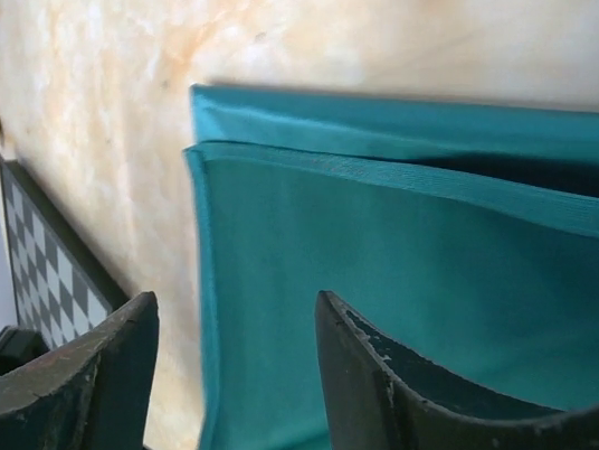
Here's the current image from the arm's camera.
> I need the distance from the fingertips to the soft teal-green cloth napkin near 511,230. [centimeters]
8.4 centimeters
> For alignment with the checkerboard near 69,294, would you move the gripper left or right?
Left
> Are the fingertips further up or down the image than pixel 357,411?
Up
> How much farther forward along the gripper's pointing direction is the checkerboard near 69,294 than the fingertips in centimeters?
16.8 centimeters
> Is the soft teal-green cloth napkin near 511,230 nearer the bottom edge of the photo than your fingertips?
No
